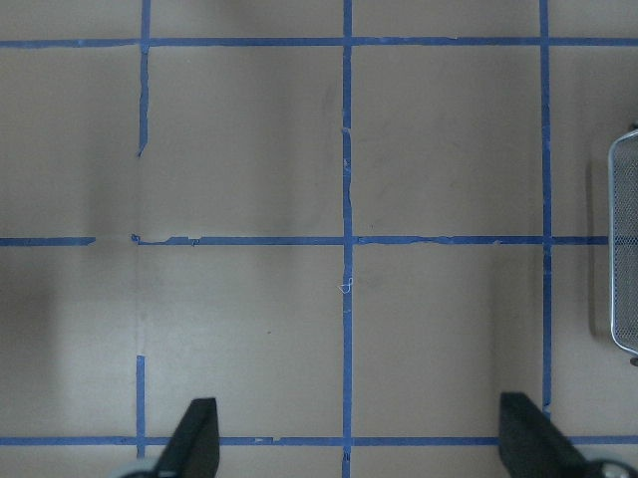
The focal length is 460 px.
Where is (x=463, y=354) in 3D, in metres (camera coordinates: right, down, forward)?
(0.169, 0.137, 0.551)

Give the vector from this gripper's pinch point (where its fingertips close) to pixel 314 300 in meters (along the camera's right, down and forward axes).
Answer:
(-0.020, 0.015, 0.391)

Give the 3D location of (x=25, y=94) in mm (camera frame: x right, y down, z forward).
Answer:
(-354, -174, 553)

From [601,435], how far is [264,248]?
0.460 m

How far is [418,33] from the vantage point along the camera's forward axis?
0.553m

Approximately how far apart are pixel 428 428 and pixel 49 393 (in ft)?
1.485

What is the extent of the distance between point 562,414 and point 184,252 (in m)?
0.490

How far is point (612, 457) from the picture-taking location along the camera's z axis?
549 mm

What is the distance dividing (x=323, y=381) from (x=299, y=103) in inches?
13.13

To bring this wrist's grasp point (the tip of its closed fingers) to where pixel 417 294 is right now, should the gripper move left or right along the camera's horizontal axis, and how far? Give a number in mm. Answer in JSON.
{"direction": "right", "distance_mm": 103}

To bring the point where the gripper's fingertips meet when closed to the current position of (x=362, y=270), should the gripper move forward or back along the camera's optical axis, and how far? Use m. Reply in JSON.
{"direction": "forward", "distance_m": 0.392}

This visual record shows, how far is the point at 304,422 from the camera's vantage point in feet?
1.805

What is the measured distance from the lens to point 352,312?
55.1 centimetres

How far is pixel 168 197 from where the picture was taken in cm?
55.2

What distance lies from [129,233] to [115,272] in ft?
0.161

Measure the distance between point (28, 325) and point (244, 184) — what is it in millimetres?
308

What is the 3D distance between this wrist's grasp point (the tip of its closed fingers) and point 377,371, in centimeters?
40.7

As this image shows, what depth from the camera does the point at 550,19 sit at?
0.553 metres

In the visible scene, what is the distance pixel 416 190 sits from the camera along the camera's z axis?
0.553 meters

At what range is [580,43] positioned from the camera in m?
0.553

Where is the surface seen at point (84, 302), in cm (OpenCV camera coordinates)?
(-28.2, 7.5, 55.1)

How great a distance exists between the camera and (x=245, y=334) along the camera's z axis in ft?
1.808
